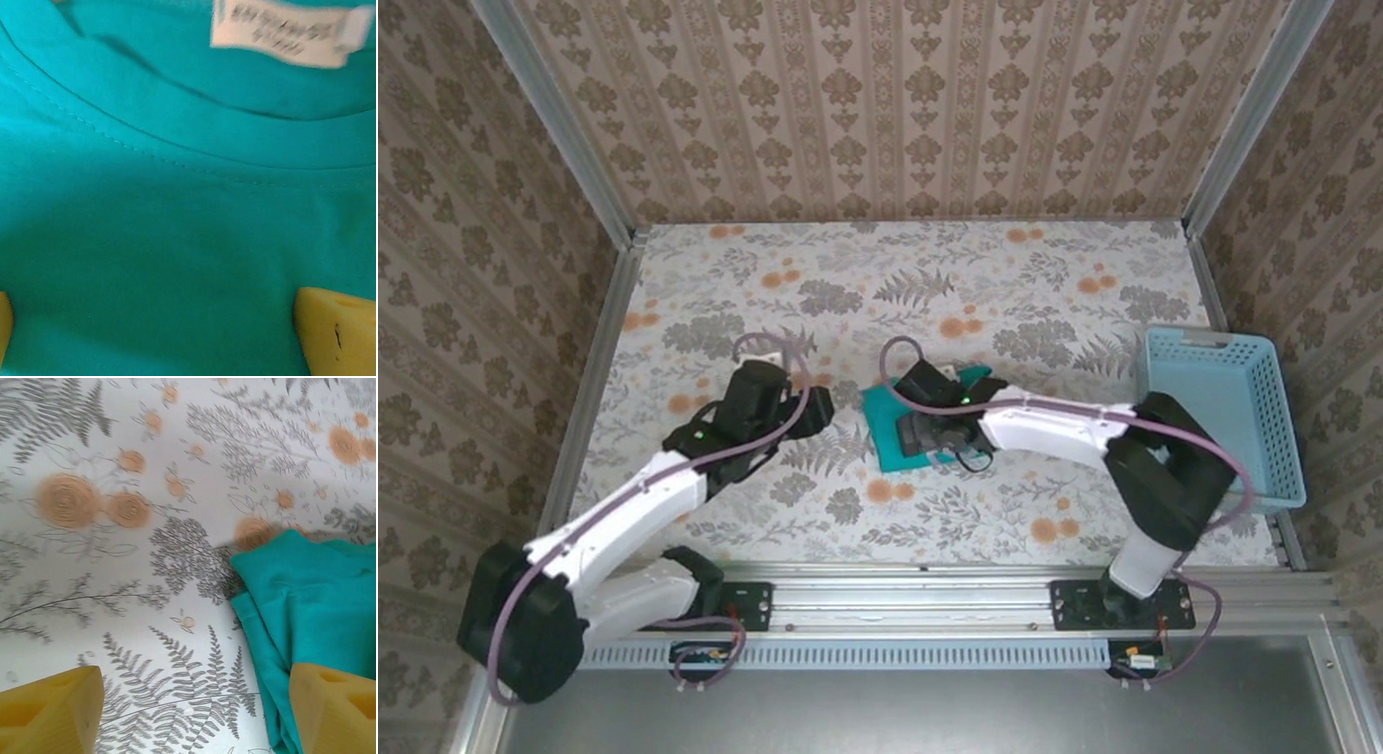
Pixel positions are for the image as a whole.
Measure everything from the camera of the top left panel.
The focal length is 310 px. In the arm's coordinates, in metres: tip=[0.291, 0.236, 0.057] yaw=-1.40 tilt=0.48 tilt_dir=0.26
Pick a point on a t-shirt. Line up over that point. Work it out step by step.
T-shirt: at (131, 235)
Going straight down, the gripper lands at: (152, 303)
Offset right in the image ≈ -0.006 m
Offset up in the image ≈ 0.021 m
Image right, in the arm's axes = (cos(yaw), sin(yaw)) = (cos(-1.40), sin(-1.40)) = (0.170, -0.985)
Image up, in the arm's axes = (-sin(yaw), cos(yaw)) = (0.985, 0.170)
Move = offset right × image right + offset up × image up = -0.006 × (0.170, -0.985) + 0.021 × (0.985, 0.170) = (0.020, 0.009) m
New position = tip + move = (0.291, 0.236) + (0.020, 0.009) = (0.311, 0.245) m
Distance to move = √(0.020² + 0.009²) = 0.022 m
Lined up before moving (within 0.02 m)? 0.022 ≥ 0.02, so no
